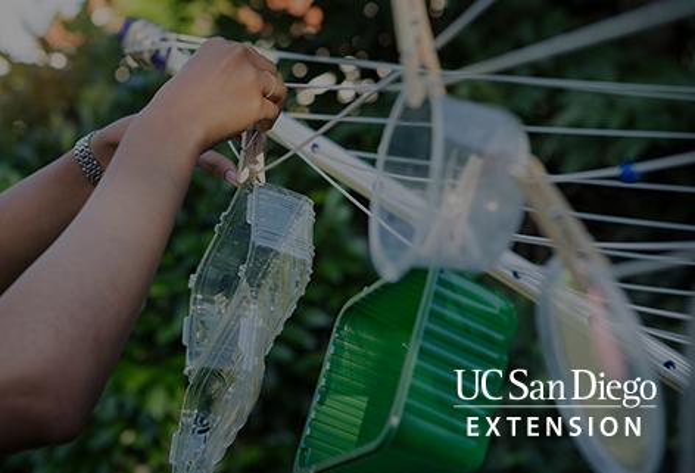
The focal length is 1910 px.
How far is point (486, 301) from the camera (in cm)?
150.5
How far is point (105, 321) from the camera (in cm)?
144.7
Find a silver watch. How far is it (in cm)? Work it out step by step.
Location: (87, 159)
Opposite edges: (81, 137), (94, 186)
Span in pixels = sqrt((94 - 81)**2 + (186 - 137)**2) = 51 px
Real span ~ 5.0 cm
Depth = focal length * real span / span in pixels = 1910 * 5.0 / 51 = 187.3 cm
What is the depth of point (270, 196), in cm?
176.7
